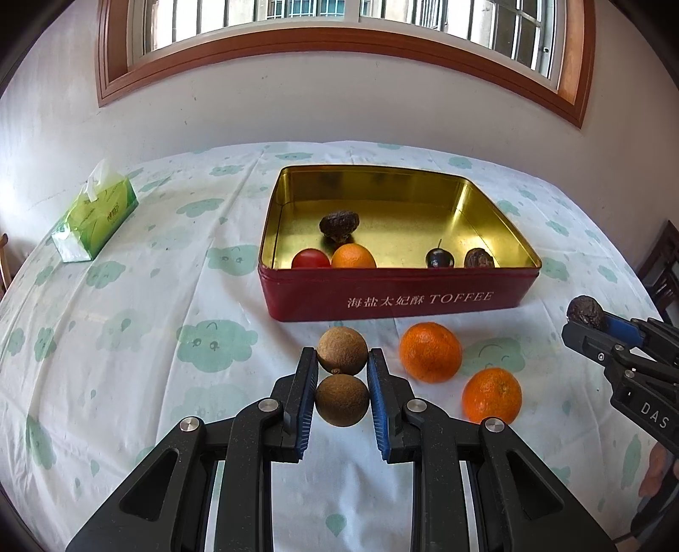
[request] Estimate depth: the spot at pixel x=119, y=242.
[reply] Around 24.7 cm.
[request] Estimate depth: the spot at pixel x=405, y=372.
[reply] Around 16.7 cm.
[request] Estimate depth: the spot at pixel x=486, y=131.
[reply] Around 55.3 cm.
[request] Estimate depth: the spot at pixel x=399, y=419.
[reply] Around 7.0 cm.
[request] Estimate depth: the spot at pixel x=337, y=206.
[reply] Around 30.4 cm.
